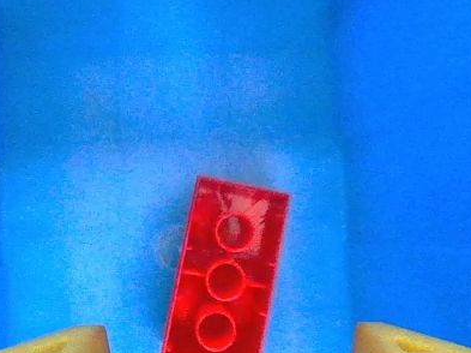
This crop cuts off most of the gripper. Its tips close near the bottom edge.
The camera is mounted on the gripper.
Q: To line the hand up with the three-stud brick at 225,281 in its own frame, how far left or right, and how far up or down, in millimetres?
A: 1 millimetre left; 25 millimetres down
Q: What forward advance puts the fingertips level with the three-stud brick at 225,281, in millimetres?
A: about 53 millimetres
